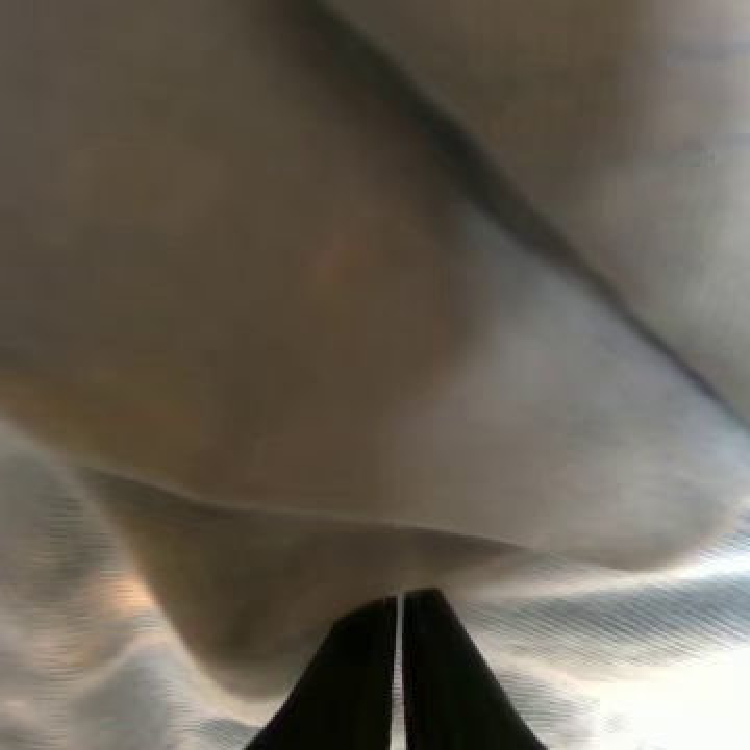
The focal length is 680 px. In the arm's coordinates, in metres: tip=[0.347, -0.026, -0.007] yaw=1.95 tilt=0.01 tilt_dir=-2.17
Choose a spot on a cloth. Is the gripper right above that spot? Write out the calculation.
Cloth: at (282, 309)
Spot straight below the gripper: (395, 600)
Gap right in the picture: about -0.014 m
Gap up in the picture: about 0.044 m
Picture right, in the arm's axes = (cos(yaw), sin(yaw)) = (cos(1.95), sin(1.95)) = (-0.370, 0.929)
Picture up, in the arm's axes = (-sin(yaw), cos(yaw)) = (-0.929, -0.370)
Move = gap right * picture right + gap up * picture up = -0.014 * (-0.370, 0.929) + 0.044 * (-0.929, -0.370) = (-0.036, -0.029) m
Target = tip + move = (0.347, -0.026) + (-0.036, -0.029) = (0.311, -0.055) m
Distance to move = sqrt((-0.036)^2 + (-0.029)^2) = 0.046 m
Lined up (within 0.02 m)? 0.046 >= 0.02, so no
